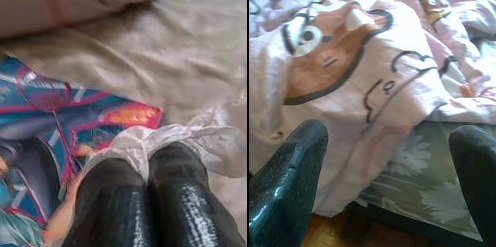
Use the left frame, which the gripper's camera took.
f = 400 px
Of the spot at pixel 35,177 and the spot at pixel 178,15, nearest the camera position is the spot at pixel 35,177.
The range offset of the spot at pixel 30,22 beyond the spot at pixel 14,224 is 158 millimeters.
In terms of distance to the camera, between the spot at pixel 44,187 and the spot at pixel 75,113 the larger belongs to the spot at pixel 75,113.
The real-world distance between the spot at pixel 75,113 and the spot at pixel 0,107 is approximately 61 millimeters.
